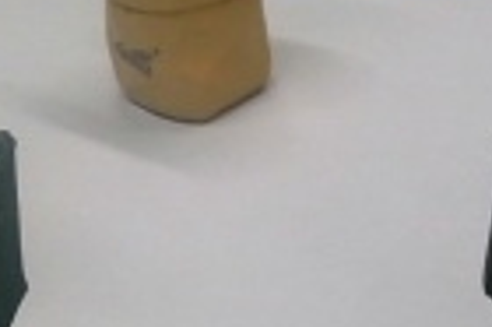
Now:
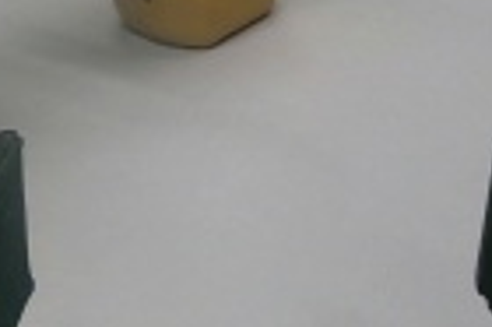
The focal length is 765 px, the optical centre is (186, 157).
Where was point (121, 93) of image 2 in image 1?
[121, 165]
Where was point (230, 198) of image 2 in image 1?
[225, 278]
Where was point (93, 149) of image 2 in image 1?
[93, 223]
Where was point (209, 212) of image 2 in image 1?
[204, 292]
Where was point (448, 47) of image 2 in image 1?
[435, 129]
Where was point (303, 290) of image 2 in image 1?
out of view
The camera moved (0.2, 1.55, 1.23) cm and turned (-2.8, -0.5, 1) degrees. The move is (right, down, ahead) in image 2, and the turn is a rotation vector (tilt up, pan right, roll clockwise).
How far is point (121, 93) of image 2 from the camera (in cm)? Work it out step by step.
Same point in image 1: (121, 165)
Lens distortion: small
Corrected for the turn = (121, 165) rotated by (2.8, 0.5, -1) degrees = (128, 129)
Disparity in y = 129 - 93 = 36 px
Pixels from centre = 129 - 157 = -28 px
Depth = (focal length × move down - pixels from centre × move ahead) / disparity = (765 × 1.55 - (-28) × 1.23) / 36 = (1185.75 - (-34.44)) / 36 = 1220.19 / 36 = 33.9 cm
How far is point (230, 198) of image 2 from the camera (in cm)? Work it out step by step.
Same point in image 1: (225, 278)
Lens distortion: small
Corrected for the turn = (225, 278) rotated by (2.8, 0.5, -1) degrees = (233, 239)
Disparity in y = 239 - 198 = 41 px
Pixels from centre = 239 - 157 = 82 px
Depth = (focal length × move down - pixels from centre × move ahead) / disparity = (765 × 1.55 - 82 × 1.23) / 41 = (1185.75 - 100.86) / 41 = 1084.89 / 41 = 26.5 cm
